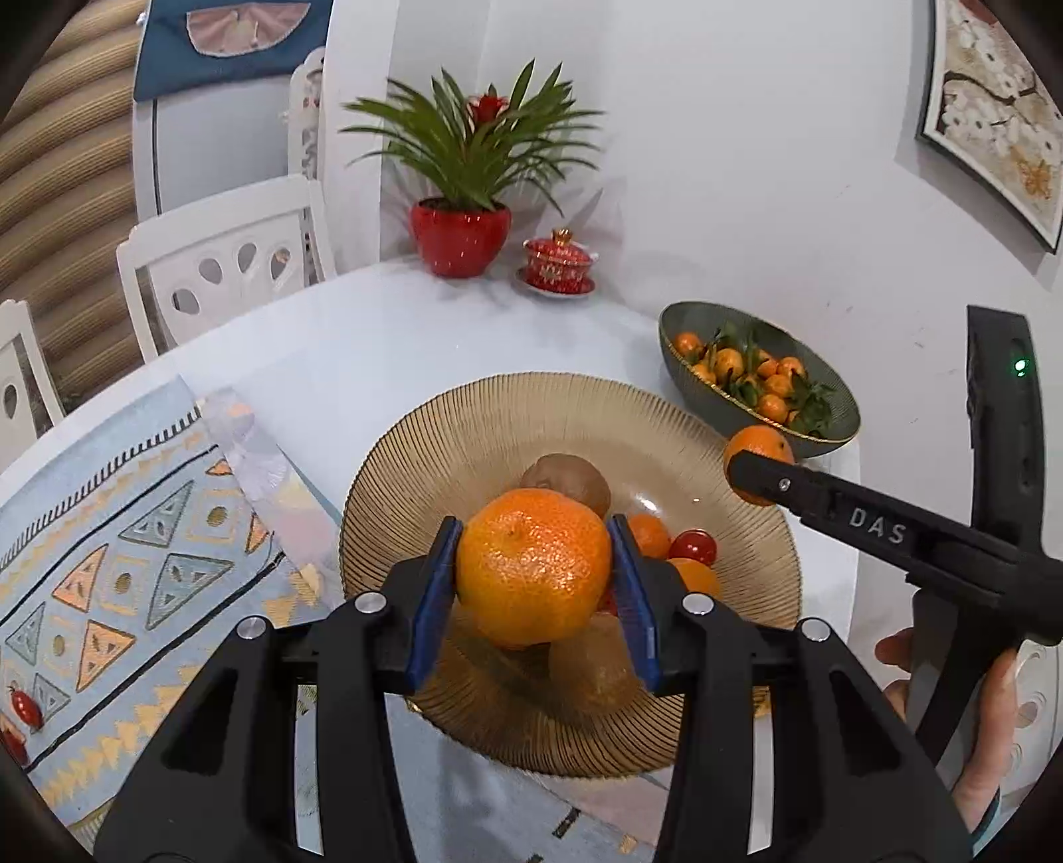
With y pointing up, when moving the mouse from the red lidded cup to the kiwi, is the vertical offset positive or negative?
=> negative
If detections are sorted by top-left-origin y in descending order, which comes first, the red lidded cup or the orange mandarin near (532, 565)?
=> the orange mandarin
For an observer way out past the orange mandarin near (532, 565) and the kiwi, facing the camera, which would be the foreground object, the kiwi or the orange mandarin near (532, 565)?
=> the kiwi
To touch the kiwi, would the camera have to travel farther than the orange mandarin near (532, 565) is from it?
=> yes
